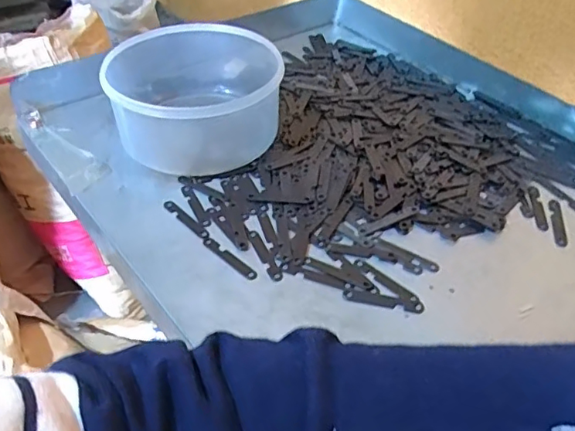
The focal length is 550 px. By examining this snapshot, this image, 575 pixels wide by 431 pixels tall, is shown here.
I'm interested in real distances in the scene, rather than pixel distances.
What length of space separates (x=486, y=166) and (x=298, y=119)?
0.566 ft

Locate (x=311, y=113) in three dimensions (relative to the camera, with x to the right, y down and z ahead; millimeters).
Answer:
(22, -98, 528)

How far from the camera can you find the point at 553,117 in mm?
518

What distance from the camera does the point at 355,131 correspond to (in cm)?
50.0

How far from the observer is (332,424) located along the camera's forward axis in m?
0.23

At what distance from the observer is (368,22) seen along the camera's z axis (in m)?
0.66

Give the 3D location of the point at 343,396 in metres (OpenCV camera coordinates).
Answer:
(0.023, 0.076, 0.231)

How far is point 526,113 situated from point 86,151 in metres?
0.41

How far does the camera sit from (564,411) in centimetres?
20.6

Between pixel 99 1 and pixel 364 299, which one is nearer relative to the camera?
pixel 364 299

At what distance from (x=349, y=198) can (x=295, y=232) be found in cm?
5.6

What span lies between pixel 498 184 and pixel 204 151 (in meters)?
0.24

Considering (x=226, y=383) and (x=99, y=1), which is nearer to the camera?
(x=226, y=383)

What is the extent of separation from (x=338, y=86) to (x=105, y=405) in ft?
1.38

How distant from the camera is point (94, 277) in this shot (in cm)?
138.0

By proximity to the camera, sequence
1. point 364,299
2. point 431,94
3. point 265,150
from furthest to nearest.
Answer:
point 431,94, point 265,150, point 364,299

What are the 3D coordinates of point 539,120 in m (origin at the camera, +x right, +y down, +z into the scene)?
(0.240, -0.091, 0.526)

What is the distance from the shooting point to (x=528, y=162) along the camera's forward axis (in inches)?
18.79

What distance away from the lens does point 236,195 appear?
0.44 meters

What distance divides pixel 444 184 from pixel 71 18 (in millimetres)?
1104

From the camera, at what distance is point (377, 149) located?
18.85 inches

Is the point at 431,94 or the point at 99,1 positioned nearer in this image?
the point at 431,94

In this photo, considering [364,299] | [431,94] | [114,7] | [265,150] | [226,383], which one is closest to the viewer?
[226,383]
